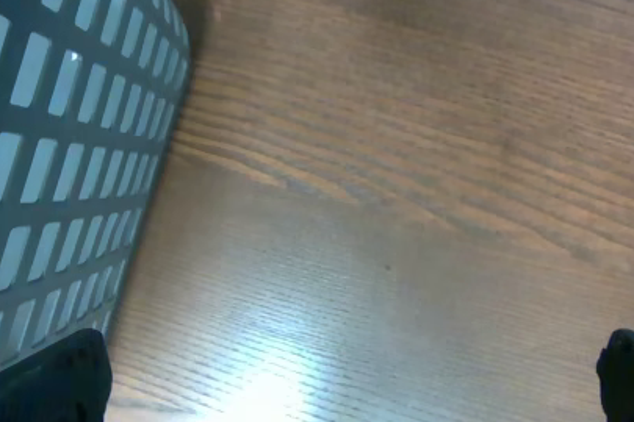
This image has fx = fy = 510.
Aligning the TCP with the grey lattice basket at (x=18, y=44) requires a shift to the left.
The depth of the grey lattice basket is seventeen centimetres.
